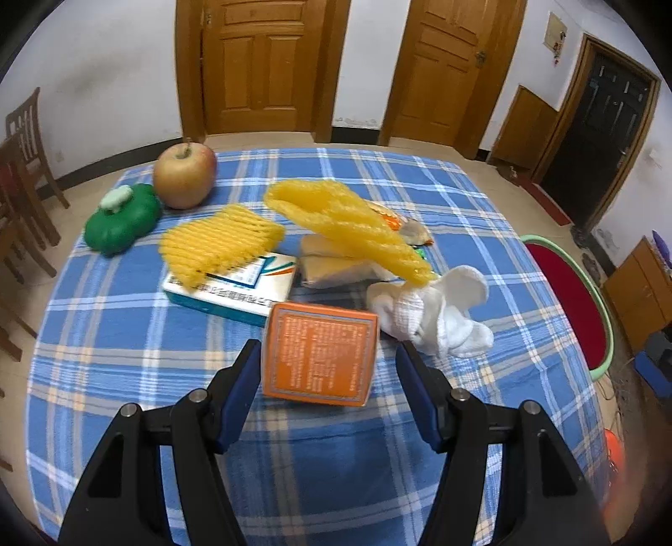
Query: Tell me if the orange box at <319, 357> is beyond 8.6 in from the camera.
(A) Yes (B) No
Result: (B) No
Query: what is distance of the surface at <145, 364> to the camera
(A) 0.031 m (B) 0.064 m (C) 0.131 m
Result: (C) 0.131 m
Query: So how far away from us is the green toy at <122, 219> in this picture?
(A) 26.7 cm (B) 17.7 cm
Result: (B) 17.7 cm
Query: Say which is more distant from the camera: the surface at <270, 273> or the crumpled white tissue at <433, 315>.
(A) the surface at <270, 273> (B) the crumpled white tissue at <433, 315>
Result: (A) the surface at <270, 273>
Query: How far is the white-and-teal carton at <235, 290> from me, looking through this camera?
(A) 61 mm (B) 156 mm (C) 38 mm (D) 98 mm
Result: (B) 156 mm
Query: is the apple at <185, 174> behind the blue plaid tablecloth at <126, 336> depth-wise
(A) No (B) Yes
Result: (B) Yes
